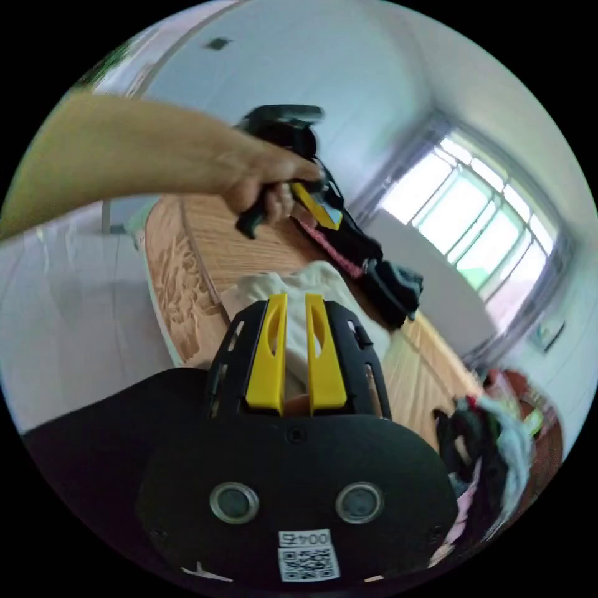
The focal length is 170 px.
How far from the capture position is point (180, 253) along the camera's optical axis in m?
0.33

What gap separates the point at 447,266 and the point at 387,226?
79.6 centimetres

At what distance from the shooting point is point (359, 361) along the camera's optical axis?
7.4cm

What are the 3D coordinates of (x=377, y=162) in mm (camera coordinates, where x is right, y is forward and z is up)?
(854, 1404, 1562)

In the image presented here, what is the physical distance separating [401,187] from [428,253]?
0.88 m

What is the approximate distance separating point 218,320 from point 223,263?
147 millimetres

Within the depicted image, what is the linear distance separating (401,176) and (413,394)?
7.257 ft

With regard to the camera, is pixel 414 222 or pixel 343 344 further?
pixel 414 222

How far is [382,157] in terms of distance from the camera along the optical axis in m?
1.37

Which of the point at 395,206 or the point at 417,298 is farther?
the point at 395,206

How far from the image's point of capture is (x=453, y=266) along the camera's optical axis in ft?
4.43

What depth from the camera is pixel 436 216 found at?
4.723 ft

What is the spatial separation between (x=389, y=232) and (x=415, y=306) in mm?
1512

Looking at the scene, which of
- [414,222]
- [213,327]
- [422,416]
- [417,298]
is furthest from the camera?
[414,222]

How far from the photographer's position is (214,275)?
0.32 m

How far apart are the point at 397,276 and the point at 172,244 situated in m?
0.74

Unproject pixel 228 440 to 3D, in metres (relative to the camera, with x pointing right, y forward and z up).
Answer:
(-0.022, 0.042, -0.042)

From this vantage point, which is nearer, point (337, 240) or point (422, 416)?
point (422, 416)

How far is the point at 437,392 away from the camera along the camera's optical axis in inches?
18.85

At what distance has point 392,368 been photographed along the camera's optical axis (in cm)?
44.1

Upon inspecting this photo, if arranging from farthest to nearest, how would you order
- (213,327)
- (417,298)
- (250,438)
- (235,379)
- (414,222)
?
(414,222)
(417,298)
(213,327)
(235,379)
(250,438)

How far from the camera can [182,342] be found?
0.891ft

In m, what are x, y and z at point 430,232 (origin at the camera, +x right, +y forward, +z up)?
(1.470, 1.521, 0.829)
